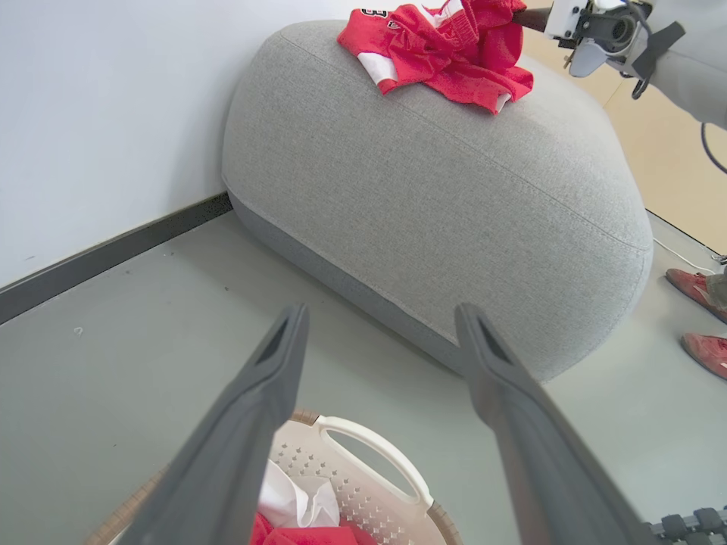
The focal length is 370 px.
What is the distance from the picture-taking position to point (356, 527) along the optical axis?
0.34 meters

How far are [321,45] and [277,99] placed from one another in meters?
0.08

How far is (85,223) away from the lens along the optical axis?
46.3cm

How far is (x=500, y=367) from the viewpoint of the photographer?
0.256ft

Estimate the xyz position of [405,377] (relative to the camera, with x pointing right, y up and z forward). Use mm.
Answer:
(64, -161, 571)

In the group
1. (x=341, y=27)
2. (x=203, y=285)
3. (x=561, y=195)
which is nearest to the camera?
(x=561, y=195)

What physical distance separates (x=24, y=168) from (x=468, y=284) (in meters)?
0.47

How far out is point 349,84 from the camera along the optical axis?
1.357 ft

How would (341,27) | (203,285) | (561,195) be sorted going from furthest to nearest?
(203,285), (341,27), (561,195)

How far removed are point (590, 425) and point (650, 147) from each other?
158.5cm

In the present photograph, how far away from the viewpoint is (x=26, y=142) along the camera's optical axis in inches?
13.71

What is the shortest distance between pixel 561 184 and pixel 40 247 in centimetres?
58.1

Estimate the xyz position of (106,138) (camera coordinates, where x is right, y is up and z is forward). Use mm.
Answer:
(-283, 148, 416)

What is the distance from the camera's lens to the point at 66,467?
0.36 m

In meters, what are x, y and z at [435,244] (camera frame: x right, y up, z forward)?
(0.085, 0.033, 0.431)

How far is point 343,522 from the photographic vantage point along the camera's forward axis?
338mm

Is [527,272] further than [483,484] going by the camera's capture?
No

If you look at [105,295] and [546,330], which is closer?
[546,330]

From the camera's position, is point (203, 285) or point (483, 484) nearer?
point (483, 484)

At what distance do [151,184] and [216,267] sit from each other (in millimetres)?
153

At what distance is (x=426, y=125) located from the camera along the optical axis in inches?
15.66

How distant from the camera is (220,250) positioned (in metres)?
0.63

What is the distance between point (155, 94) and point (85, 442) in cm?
38.0
